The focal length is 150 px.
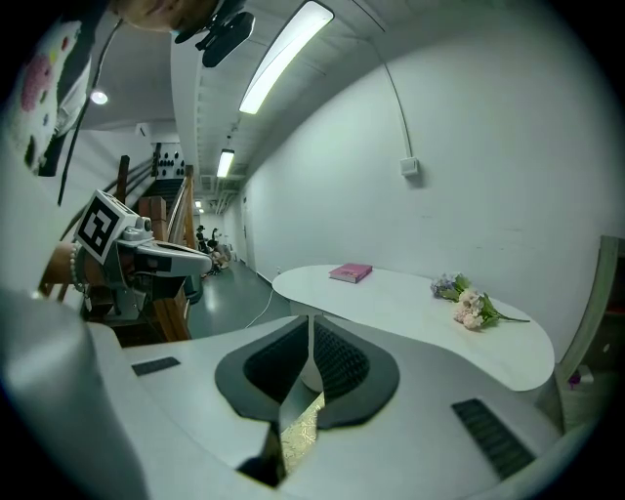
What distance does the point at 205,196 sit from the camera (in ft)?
13.75

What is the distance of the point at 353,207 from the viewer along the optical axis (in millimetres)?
1005

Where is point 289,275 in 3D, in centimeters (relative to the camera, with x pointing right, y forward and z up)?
(-16.2, 94.5, -18.6)

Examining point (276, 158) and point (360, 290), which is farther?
point (276, 158)

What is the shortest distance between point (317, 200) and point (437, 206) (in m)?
0.94

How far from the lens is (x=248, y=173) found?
3.19 m

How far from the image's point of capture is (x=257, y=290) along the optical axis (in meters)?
2.62

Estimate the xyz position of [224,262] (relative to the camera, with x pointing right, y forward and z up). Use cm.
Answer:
(-286.6, 426.6, -47.4)

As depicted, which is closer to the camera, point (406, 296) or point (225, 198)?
point (406, 296)

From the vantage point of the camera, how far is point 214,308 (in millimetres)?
1925

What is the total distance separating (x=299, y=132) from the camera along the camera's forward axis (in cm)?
145.4

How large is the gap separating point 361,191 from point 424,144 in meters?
0.47

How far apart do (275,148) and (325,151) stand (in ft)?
4.04

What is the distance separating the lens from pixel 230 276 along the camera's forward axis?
11.001 ft

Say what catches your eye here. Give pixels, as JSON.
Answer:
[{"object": "stool", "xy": [301, 434]}]

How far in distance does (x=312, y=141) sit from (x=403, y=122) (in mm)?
922

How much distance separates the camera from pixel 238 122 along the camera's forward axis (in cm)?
188.4

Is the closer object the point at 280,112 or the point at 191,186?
the point at 280,112
